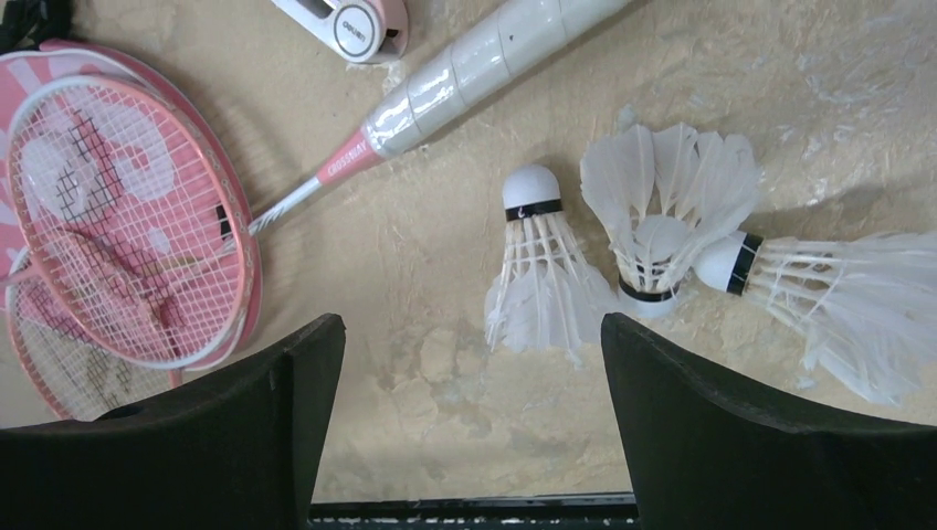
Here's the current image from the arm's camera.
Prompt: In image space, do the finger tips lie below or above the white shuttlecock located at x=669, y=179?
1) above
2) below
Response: 2

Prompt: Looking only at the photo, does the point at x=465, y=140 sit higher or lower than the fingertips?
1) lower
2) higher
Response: 2

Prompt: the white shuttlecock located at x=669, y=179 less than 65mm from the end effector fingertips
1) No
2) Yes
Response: 1

